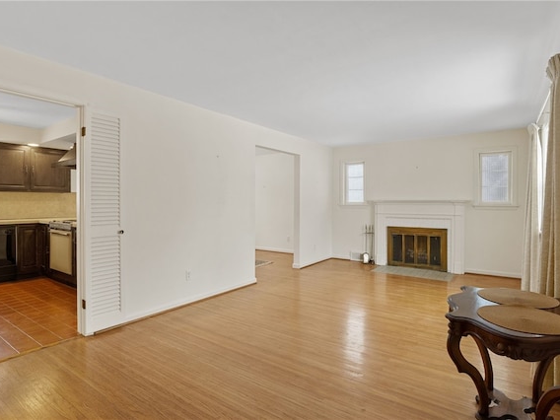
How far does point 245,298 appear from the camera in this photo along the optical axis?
172 inches

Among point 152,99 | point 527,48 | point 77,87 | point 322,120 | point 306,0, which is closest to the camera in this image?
point 306,0

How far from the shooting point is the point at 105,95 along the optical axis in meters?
3.26

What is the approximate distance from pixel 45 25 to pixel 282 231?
6.64m

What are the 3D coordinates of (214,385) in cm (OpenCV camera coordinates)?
(-46, 124, 227)

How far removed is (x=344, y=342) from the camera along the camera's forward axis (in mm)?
2946

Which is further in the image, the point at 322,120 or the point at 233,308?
the point at 322,120

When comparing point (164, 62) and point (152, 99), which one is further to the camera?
point (152, 99)

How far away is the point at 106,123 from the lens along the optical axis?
3.26 m

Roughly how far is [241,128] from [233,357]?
3.28m

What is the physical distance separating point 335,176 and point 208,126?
12.3ft

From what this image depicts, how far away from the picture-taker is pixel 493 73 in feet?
10.1

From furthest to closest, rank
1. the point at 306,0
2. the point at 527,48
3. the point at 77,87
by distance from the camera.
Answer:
1. the point at 77,87
2. the point at 527,48
3. the point at 306,0

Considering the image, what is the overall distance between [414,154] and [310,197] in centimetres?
225

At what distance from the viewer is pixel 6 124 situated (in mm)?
5299

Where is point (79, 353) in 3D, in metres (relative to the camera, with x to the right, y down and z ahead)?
(-1.69, 1.21, 2.76)

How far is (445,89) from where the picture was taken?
351 centimetres

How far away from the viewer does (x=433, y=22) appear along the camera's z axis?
221cm

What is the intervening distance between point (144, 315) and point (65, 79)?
2478mm

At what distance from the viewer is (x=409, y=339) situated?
2999mm

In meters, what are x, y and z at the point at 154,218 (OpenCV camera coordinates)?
(-1.43, 0.10, 3.70)

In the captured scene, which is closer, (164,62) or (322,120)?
(164,62)

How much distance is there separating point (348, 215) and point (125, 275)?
4923mm
